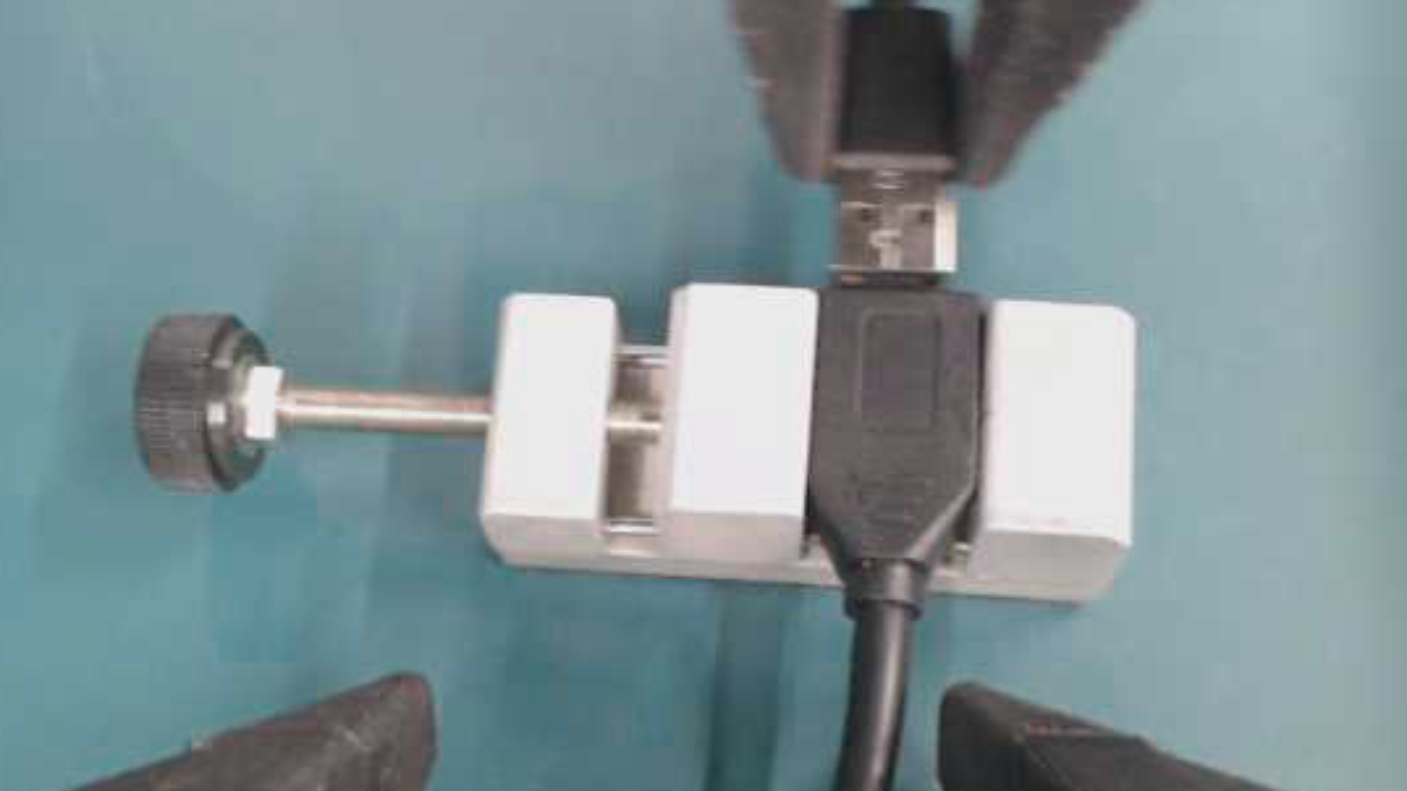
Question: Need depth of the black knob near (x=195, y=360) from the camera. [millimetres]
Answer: about 173 millimetres

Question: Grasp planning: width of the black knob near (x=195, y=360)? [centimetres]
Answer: about 1.0 centimetres

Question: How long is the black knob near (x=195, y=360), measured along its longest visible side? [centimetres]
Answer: about 1.9 centimetres

